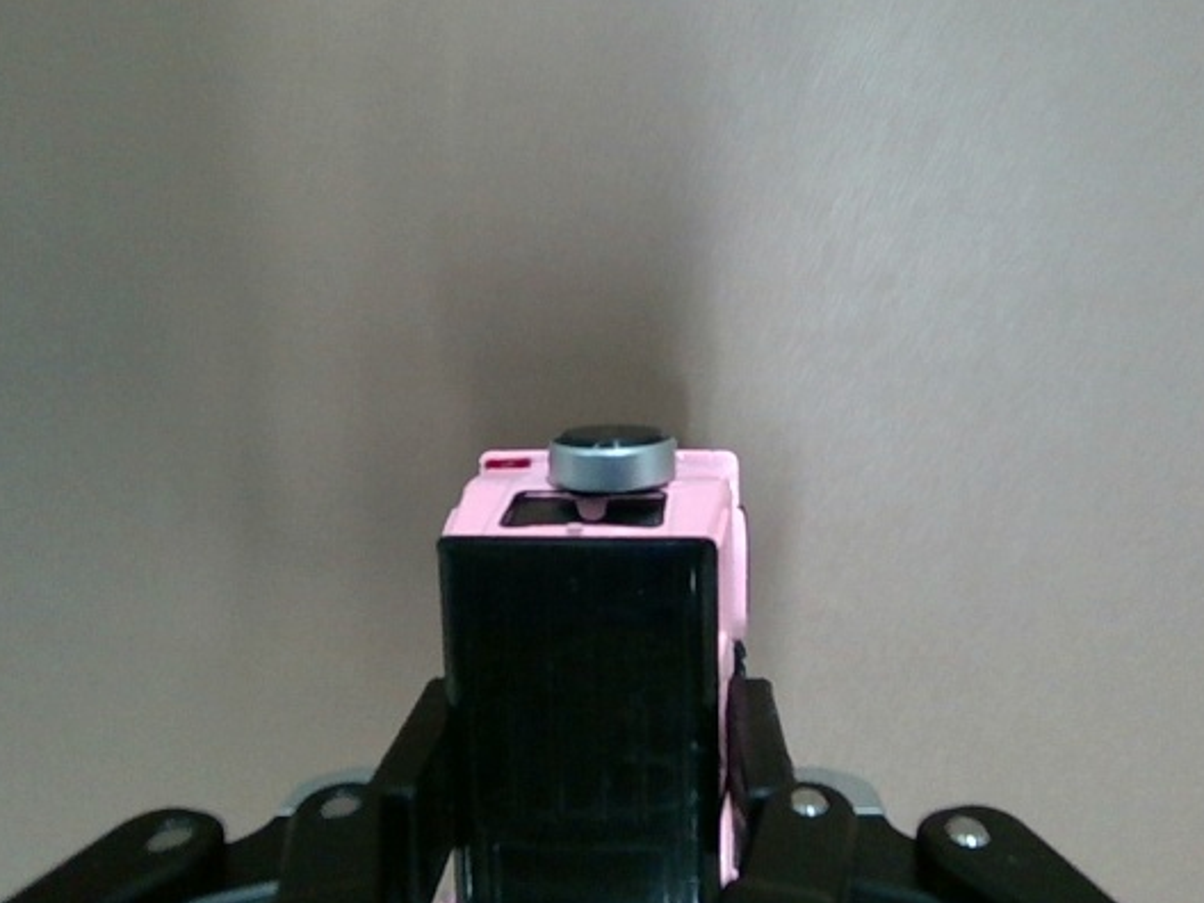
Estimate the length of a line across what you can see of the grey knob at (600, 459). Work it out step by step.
Real span: about 1.9 cm
Opposite edges: (550, 459), (673, 459)
Apparent span = 673 - 550 = 123 px
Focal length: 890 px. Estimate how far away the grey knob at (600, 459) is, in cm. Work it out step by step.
Depth = focal length * real span / apparent span = 890 * 1.9 / 123 = 13.7 cm
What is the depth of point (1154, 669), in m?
0.207
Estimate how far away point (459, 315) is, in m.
0.202
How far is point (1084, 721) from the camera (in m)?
0.210
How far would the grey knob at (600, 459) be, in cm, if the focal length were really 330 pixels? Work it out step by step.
Depth = focal length * real span / apparent span = 330 * 1.9 / 123 = 5.1 cm
